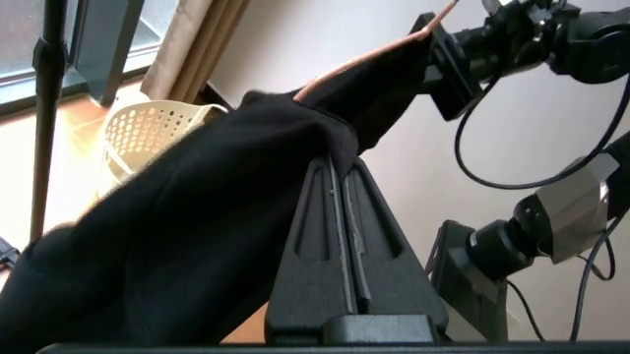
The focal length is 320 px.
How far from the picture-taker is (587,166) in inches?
16.87

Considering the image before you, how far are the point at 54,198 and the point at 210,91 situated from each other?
2.662ft

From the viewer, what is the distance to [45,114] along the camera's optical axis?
44.8cm

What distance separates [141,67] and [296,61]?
0.679 m

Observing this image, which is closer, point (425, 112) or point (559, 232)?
point (559, 232)

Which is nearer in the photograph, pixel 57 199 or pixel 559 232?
pixel 559 232

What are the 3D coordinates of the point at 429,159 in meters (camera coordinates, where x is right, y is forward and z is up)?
(0.479, 1.311, 0.075)

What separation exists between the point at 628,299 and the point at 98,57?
2.037 m

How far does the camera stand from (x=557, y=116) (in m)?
1.061

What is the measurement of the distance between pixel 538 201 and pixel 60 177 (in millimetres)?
1324

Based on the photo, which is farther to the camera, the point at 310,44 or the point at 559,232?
the point at 310,44

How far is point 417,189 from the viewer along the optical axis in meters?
1.395

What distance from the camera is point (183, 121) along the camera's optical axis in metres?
1.166

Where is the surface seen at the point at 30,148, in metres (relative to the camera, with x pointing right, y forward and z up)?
(-0.948, 1.054, 0.097)

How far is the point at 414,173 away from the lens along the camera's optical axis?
4.489 feet

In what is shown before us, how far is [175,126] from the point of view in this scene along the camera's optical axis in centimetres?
117.7

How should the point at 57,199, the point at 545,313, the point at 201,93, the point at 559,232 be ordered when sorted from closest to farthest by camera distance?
the point at 559,232 < the point at 57,199 < the point at 545,313 < the point at 201,93

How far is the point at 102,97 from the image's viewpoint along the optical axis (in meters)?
1.223

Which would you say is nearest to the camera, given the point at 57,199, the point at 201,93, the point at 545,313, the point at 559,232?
the point at 559,232

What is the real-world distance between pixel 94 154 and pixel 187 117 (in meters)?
0.374

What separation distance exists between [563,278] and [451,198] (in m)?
0.497

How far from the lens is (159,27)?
1.401 metres

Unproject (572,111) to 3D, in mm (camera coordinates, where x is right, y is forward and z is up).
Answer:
(853, 1039, 219)
